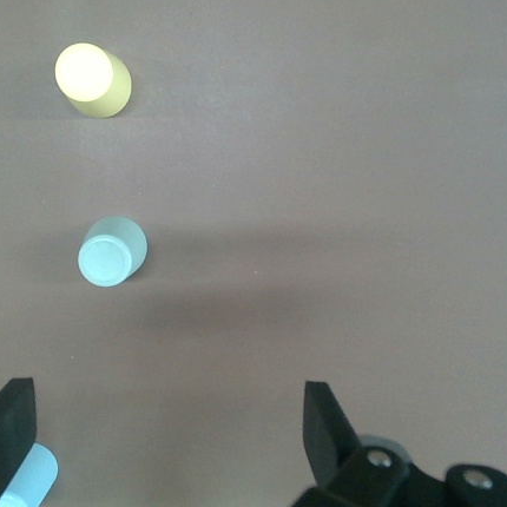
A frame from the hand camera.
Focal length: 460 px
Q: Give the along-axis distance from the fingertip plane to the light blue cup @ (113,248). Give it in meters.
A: 0.314 m.
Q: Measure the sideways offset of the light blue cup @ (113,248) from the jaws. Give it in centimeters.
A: Left: 8.1 cm.
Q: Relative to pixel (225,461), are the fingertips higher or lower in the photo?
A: Higher.
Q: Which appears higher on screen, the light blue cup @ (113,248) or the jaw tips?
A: The light blue cup @ (113,248).
